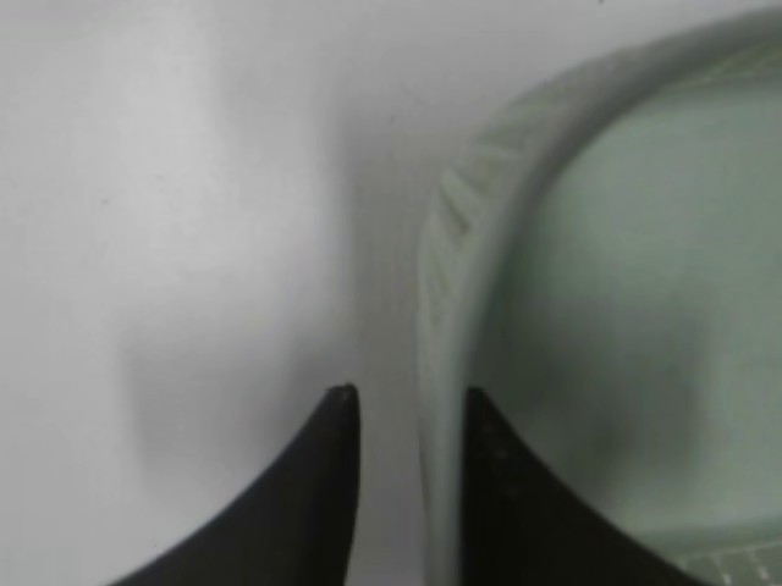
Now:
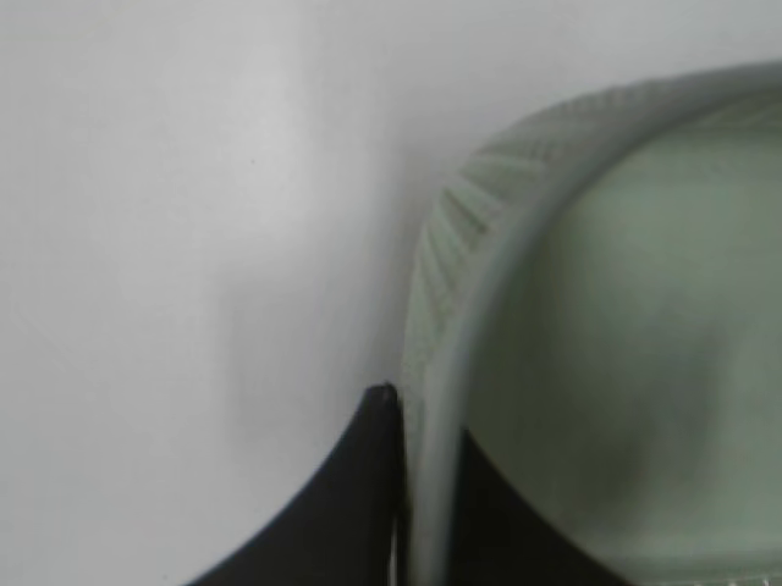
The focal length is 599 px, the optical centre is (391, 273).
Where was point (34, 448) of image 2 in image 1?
out of view
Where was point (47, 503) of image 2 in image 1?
out of view
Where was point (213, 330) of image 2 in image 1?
out of view
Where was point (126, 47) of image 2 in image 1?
out of view
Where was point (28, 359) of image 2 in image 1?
out of view
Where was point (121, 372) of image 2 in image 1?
out of view
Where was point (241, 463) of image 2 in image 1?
out of view
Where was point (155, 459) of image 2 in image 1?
out of view
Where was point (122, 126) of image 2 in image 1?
out of view
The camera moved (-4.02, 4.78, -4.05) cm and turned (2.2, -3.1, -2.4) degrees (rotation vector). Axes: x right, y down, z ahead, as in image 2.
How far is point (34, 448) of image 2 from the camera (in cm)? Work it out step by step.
Match in image 1: out of view, so can't triangulate
Depth ≈ 21.0 cm
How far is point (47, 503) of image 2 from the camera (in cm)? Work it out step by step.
Match in image 1: out of view, so can't triangulate
Depth ≈ 21.5 cm
